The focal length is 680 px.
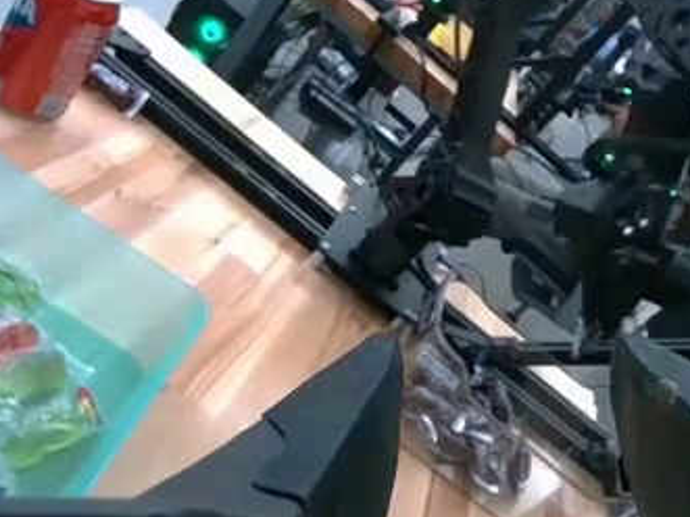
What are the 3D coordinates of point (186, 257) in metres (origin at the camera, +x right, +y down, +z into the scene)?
(-0.128, -0.001, 0.589)

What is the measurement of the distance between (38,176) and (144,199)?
0.084 metres

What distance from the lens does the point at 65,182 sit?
0.564 metres

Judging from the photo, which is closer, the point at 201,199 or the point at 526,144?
the point at 201,199

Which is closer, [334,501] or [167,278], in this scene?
[334,501]

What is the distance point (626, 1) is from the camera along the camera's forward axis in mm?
543

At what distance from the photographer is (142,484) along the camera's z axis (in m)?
0.420

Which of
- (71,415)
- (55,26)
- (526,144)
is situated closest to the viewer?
(71,415)

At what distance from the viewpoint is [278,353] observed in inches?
22.56

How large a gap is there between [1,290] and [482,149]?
412 mm

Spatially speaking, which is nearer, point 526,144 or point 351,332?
point 351,332

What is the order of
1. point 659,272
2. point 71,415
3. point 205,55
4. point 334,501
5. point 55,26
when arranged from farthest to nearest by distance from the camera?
point 205,55 → point 55,26 → point 659,272 → point 71,415 → point 334,501

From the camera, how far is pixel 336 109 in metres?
2.652

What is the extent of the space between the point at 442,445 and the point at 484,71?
0.357 meters

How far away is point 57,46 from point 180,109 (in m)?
0.195

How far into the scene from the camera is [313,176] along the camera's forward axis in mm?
822

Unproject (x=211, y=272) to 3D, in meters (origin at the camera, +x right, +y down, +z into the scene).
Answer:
(-0.109, 0.011, 0.594)

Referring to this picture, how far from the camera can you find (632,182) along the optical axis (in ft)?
1.609

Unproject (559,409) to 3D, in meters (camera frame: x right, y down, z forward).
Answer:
(0.249, 0.175, 0.756)

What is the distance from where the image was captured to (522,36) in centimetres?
65.7

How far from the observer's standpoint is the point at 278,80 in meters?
2.679

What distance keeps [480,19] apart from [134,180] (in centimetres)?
36.0

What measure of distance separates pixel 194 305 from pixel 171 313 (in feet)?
0.057
